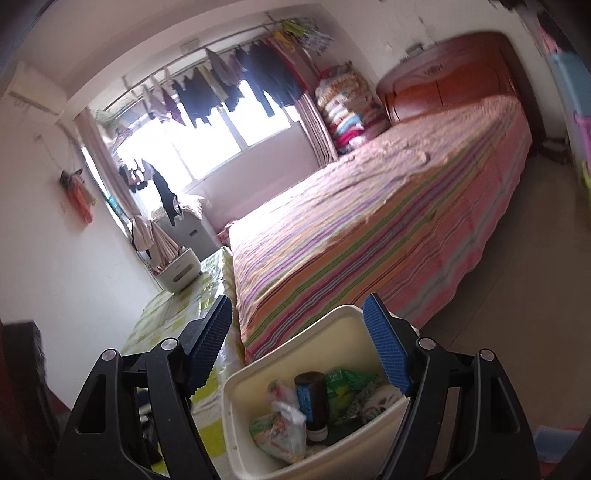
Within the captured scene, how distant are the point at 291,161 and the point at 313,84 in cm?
116.2

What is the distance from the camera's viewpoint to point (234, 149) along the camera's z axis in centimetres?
266.2

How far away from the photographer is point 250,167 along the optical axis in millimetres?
2755

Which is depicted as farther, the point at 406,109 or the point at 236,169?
the point at 236,169

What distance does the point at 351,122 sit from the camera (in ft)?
7.313

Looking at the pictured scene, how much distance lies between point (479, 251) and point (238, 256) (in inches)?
33.77

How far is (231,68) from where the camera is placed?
1.757 meters

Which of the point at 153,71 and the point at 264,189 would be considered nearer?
the point at 153,71

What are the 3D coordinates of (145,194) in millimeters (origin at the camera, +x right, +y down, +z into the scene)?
(-1581, -490, 1951)

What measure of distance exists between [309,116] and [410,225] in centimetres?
265.7

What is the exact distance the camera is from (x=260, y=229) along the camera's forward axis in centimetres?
95.3

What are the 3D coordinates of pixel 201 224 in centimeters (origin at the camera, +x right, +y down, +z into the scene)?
(-97.0, -17.6, 215.6)

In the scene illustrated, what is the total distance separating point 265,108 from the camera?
2.308 m

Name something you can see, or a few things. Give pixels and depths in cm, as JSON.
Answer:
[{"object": "dark bottle", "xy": [312, 401], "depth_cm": 22.9}]

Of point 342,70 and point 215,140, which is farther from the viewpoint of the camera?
point 215,140

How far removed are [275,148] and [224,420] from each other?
117.19 inches

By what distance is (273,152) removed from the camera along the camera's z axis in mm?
2800

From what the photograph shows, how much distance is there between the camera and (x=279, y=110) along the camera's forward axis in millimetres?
2583
